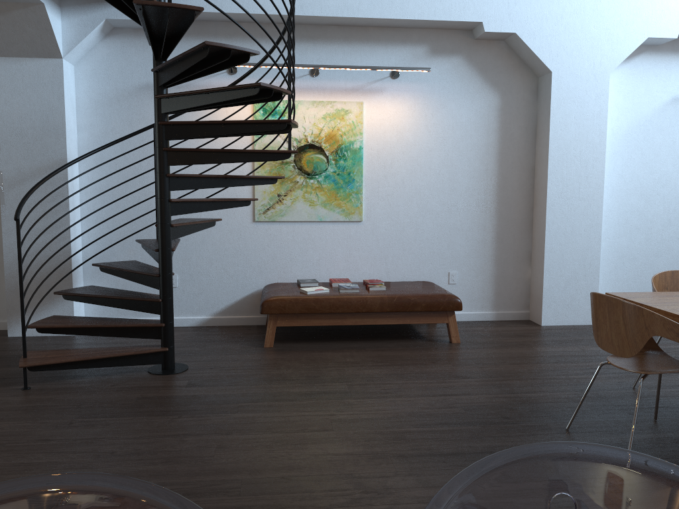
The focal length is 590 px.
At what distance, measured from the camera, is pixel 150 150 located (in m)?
5.74

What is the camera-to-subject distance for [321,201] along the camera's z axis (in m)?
5.95

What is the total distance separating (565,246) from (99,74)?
4.88 metres

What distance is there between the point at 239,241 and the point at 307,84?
5.60ft

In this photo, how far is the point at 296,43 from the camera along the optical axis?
5.78 meters

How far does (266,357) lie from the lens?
484 cm

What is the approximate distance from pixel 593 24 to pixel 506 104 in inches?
42.7

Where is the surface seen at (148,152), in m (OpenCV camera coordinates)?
(-1.87, -0.99, 5.74)

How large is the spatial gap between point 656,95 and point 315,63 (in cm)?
362

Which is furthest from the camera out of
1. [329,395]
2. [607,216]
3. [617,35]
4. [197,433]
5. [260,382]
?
[607,216]

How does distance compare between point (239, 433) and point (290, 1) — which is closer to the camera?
point (239, 433)

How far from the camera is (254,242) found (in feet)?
19.5

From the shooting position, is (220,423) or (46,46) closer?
(220,423)

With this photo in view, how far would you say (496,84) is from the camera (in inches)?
237

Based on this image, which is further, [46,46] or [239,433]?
[46,46]

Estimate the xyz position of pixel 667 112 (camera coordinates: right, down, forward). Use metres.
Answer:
(3.49, -1.51, 6.26)

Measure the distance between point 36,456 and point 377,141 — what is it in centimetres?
415

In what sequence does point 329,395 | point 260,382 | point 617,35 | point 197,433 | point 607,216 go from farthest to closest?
point 607,216 → point 617,35 → point 260,382 → point 329,395 → point 197,433

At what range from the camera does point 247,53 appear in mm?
3638

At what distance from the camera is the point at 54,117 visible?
533cm

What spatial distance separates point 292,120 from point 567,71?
3193 millimetres

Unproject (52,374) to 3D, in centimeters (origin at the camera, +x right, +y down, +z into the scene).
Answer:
(-213, 89, 436)

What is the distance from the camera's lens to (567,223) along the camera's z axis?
19.5ft
